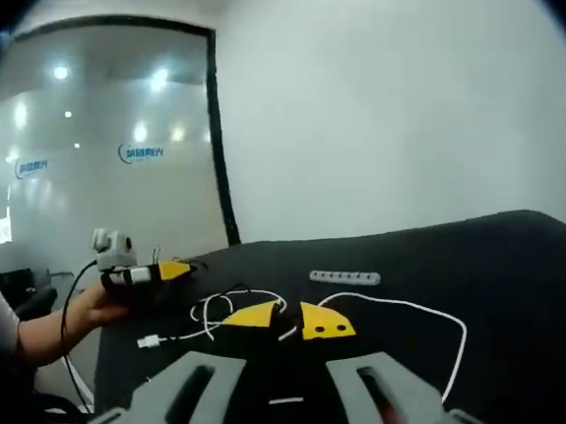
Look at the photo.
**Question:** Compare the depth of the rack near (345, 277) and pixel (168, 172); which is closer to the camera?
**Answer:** The rack near (345, 277)

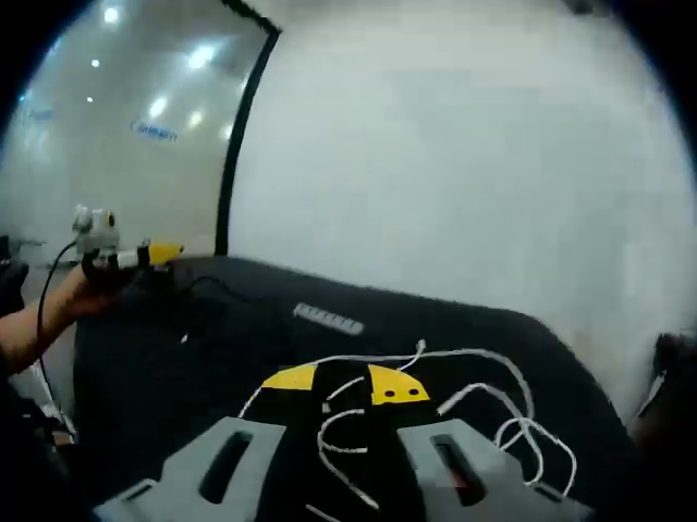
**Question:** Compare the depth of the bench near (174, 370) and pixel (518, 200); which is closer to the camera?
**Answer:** The bench near (174, 370)

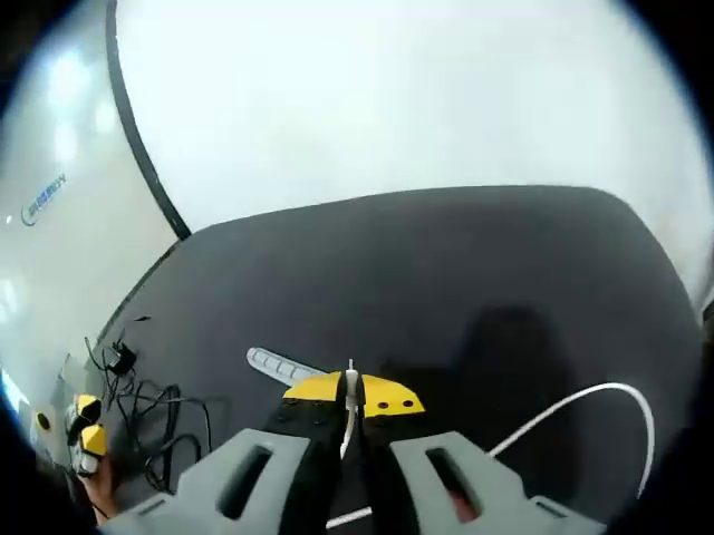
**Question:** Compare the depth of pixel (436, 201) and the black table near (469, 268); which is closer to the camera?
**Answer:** The black table near (469, 268)

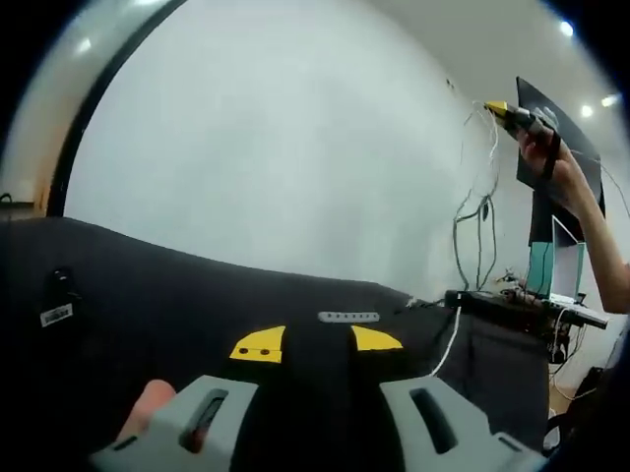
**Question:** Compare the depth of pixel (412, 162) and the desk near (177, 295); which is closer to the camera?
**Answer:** The desk near (177, 295)

